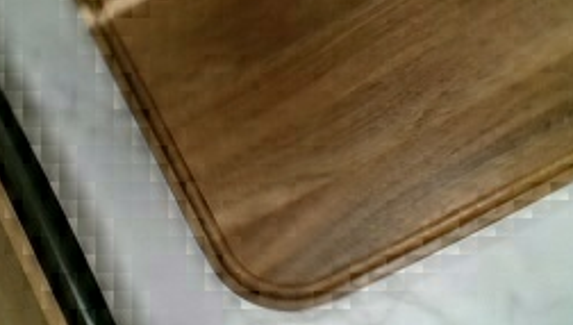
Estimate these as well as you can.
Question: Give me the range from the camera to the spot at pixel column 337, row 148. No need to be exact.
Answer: roughly 42 cm

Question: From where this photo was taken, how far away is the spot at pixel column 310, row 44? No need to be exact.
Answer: roughly 43 cm

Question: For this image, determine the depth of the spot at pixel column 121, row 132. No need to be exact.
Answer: roughly 45 cm

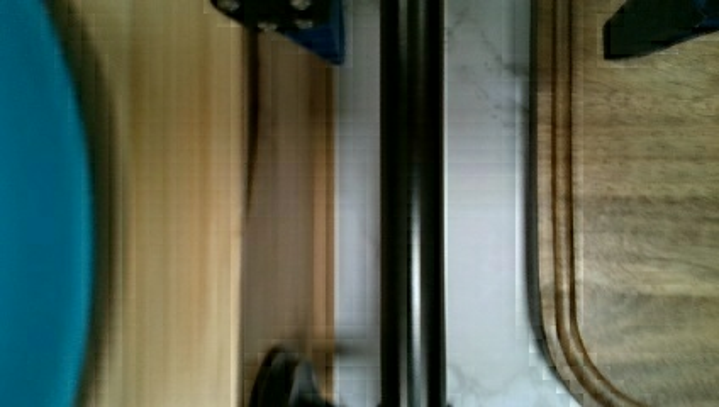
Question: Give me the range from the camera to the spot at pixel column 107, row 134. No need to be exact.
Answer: roughly 14 cm

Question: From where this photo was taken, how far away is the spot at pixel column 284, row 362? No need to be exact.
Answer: roughly 17 cm

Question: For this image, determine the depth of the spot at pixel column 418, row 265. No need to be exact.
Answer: roughly 17 cm

